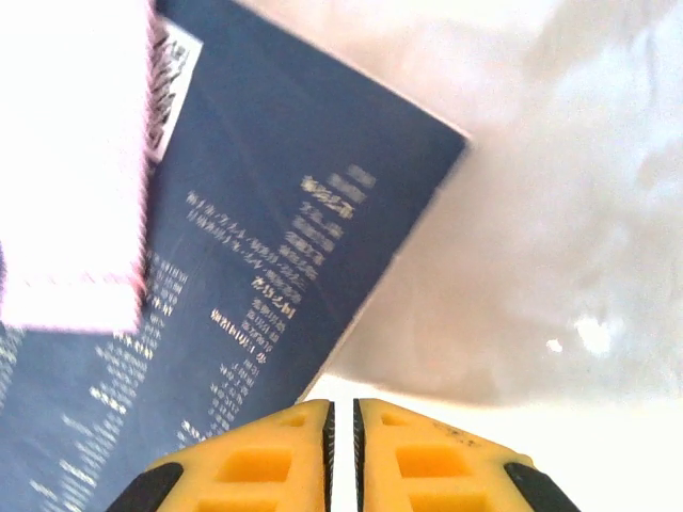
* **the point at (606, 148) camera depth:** 7.7 cm
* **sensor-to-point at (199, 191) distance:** 8.5 cm
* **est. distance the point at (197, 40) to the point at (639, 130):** 8.5 cm
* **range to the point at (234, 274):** 8.8 cm
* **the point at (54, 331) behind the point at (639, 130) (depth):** 2.6 cm
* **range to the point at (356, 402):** 8.6 cm
